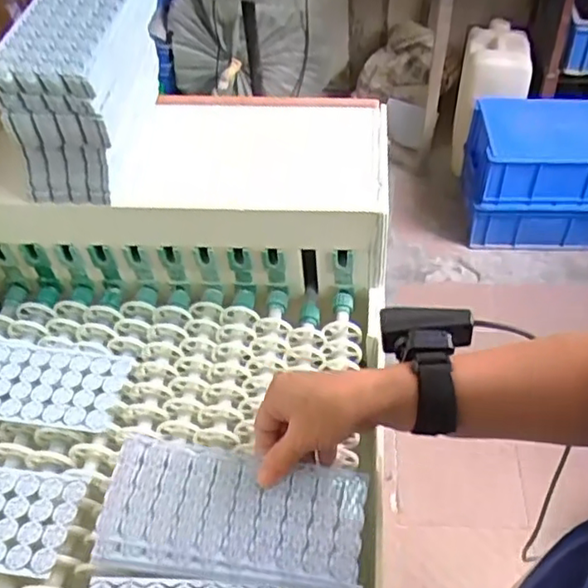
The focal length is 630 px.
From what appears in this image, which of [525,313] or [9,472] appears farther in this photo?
[525,313]

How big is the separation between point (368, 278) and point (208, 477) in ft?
0.917

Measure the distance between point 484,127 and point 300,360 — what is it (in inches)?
53.22

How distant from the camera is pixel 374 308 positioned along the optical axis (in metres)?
0.681

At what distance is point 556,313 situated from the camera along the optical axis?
2.029 metres

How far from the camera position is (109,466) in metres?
0.566

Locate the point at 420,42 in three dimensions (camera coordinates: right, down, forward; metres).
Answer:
(0.411, -0.806, 2.074)

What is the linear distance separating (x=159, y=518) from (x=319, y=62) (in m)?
2.216

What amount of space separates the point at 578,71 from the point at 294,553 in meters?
1.828

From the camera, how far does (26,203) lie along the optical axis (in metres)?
0.635

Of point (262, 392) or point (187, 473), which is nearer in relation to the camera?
point (187, 473)

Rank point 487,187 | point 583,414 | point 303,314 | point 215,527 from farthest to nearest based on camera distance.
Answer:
point 487,187
point 303,314
point 215,527
point 583,414

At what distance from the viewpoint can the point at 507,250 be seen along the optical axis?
6.447 feet

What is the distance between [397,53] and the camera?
2.198 m

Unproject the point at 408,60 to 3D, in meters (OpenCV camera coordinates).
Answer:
(0.393, -0.789, 2.181)

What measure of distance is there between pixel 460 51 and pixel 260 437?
1.922m

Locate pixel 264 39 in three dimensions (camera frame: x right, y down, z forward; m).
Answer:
(-0.091, -0.858, 2.242)

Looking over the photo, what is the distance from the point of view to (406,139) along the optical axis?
229.6cm

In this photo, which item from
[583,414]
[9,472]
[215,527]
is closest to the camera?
[583,414]

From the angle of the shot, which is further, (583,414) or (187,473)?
(187,473)

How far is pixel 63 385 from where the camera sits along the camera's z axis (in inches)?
23.58

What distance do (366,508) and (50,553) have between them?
245 millimetres

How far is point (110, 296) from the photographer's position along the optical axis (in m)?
0.698
